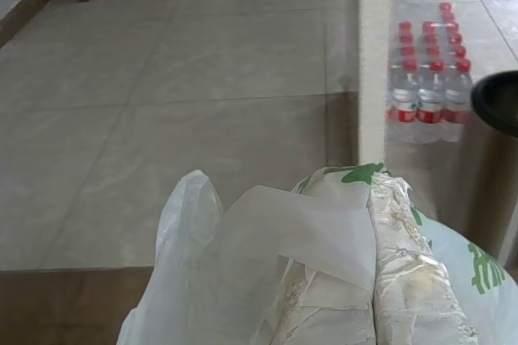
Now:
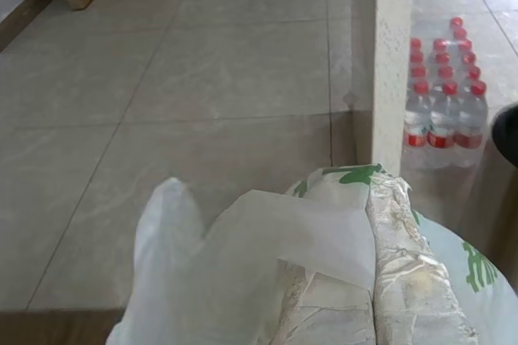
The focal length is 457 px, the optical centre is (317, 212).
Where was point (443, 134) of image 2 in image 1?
[431, 109]
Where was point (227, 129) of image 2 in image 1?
[228, 109]
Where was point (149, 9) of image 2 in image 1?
[152, 0]
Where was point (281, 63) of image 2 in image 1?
[279, 49]
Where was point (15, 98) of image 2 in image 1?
[24, 82]
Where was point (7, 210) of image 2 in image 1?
[20, 182]
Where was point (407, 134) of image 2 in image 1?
[396, 110]
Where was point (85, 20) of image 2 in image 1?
[90, 9]
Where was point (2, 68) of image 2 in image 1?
[11, 55]
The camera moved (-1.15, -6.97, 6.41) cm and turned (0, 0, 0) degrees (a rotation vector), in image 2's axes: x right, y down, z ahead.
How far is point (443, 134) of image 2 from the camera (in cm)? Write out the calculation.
In image 1: (431, 109)
Lens distortion: small
With the camera's turn undone = (431, 109) rotated by (0, 0, 0) degrees = (431, 109)
Shift in y = 109 - 134 = -25 px
Pixels from centre = 109 - 212 = -103 px
Depth = (focal length × move down - pixels from centre × move ahead) / shift = (457 × (-6.97) - (-103) × 6.41) / (-25) = (-3185.29 - (-660.23)) / (-25) = -2525.06 / (-25) = 101.0 cm
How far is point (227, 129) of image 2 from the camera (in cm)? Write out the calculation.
In image 1: (228, 109)
Lens distortion: small
With the camera's turn undone = (228, 109) rotated by (0, 0, 0) degrees = (228, 109)
Shift in y = 109 - 129 = -20 px
Pixels from centre = 109 - 212 = -103 px
Depth = (focal length × move down - pixels from centre × move ahead) / shift = (457 × (-6.97) - (-103) × 6.41) / (-20) = (-3185.29 - (-660.23)) / (-20) = -2525.06 / (-20) = 126.3 cm
